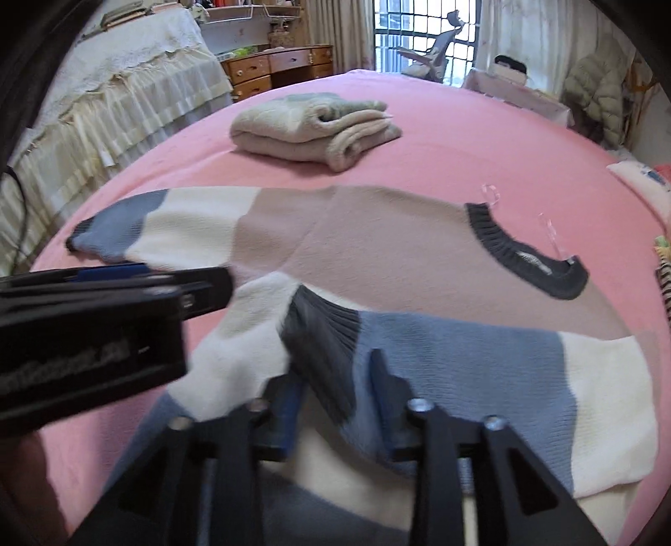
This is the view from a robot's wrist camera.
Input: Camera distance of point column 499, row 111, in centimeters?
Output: 61.2cm
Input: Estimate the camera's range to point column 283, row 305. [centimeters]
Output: 18.2cm
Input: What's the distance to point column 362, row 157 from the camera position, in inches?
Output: 13.4in
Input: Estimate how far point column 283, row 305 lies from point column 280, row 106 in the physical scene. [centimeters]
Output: 33.8cm
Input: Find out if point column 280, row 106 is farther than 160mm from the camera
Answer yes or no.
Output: Yes
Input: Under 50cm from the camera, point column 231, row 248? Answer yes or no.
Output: Yes
